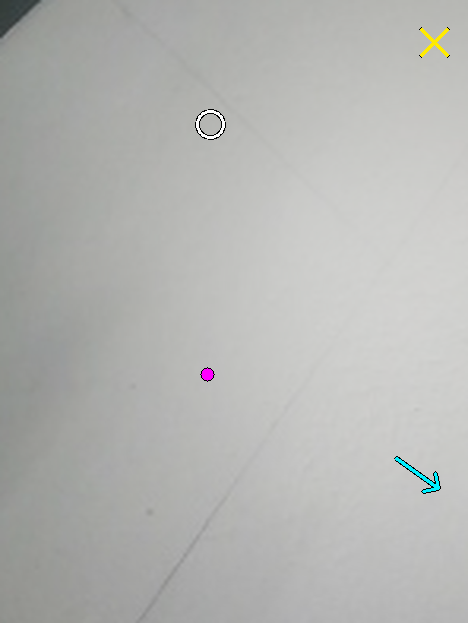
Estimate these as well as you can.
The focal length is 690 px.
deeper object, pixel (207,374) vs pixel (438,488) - pixel (438,488)
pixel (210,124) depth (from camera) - 16.9 centimetres
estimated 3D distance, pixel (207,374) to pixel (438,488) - 7.9 centimetres
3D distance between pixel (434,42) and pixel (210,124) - 7.5 centimetres
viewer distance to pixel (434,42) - 19.1 centimetres
